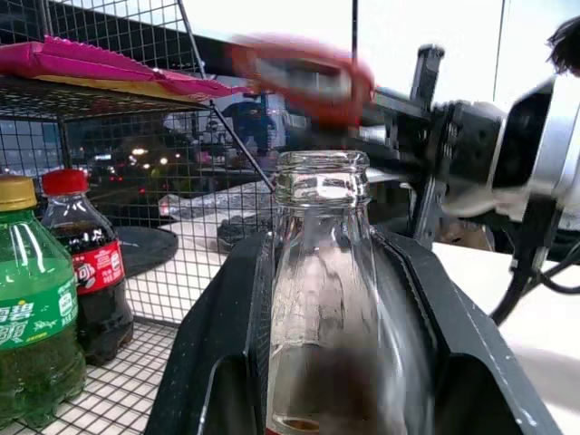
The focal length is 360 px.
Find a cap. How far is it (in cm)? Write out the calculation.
Position in the image: (16, 189)
Edge pixels: (18, 176), (18, 209)
Apparent size = 209 - 176 = 33 px
Actual size ~ 2.1 cm
Depth = focal length * actual size / apparent size = 360 * 2.1 / 33 = 22.9 cm
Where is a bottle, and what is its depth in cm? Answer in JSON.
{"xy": [71, 217], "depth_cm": 27.6}
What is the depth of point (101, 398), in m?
0.258
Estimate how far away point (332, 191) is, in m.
0.090
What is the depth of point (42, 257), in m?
0.230
